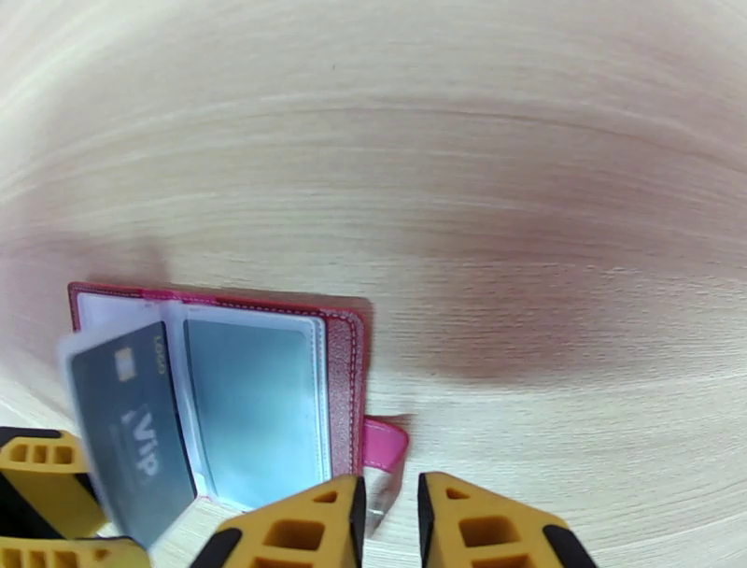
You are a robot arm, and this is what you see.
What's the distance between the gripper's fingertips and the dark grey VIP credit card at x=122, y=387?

9 cm

